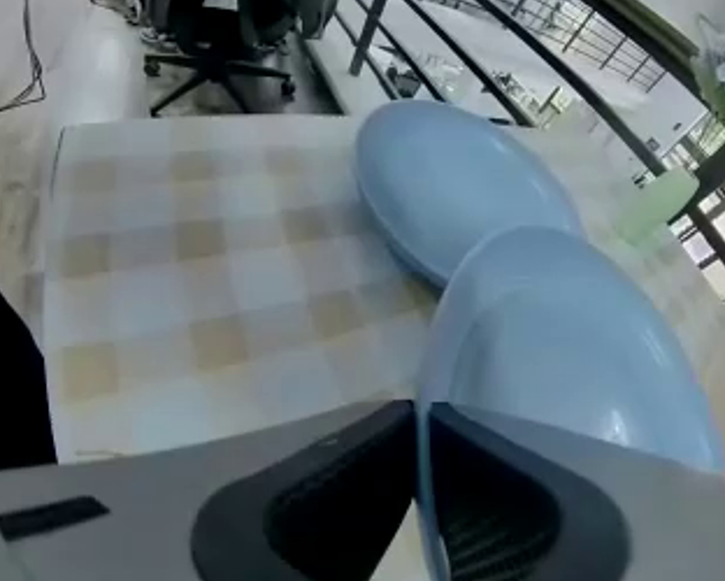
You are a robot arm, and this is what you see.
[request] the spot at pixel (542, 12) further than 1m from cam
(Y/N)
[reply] Y.
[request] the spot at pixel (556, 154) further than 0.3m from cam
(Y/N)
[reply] Y.
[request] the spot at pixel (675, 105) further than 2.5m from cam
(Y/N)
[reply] Y.
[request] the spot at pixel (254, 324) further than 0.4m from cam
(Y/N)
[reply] N.
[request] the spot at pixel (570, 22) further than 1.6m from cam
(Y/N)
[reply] Y.
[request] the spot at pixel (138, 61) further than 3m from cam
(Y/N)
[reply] N.
